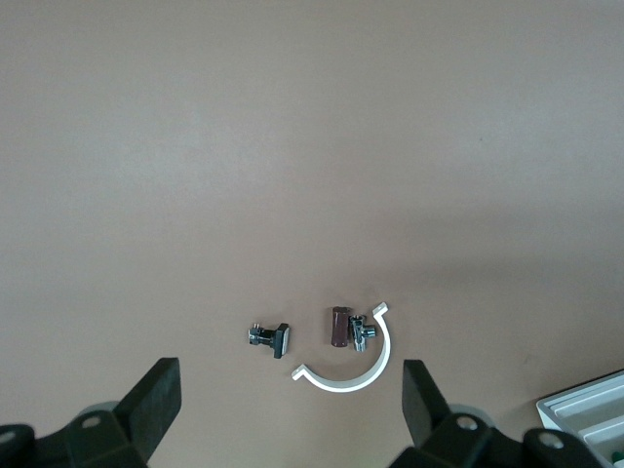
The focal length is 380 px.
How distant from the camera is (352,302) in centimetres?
63.8

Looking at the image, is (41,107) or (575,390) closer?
(41,107)

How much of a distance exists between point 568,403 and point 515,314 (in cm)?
17.6

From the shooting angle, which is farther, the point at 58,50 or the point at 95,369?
the point at 95,369

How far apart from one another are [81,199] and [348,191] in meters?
0.439

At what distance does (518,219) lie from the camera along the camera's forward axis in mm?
614

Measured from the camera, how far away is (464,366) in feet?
2.141

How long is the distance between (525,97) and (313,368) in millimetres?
560

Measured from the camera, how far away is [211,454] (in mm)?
682

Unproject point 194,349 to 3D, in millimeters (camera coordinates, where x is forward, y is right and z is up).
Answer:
(653, -209, -193)

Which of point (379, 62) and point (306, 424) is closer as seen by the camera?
point (379, 62)

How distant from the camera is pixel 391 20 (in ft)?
1.878

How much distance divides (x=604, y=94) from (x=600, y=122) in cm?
4.3

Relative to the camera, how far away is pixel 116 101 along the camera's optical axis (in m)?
0.593

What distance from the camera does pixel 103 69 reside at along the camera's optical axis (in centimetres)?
58.6

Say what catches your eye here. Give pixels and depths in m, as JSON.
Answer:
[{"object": "white clip", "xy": [369, 376], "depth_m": 0.638}]

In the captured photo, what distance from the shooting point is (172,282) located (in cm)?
63.6

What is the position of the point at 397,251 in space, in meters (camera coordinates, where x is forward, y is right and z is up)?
(0.624, 0.136, -0.021)
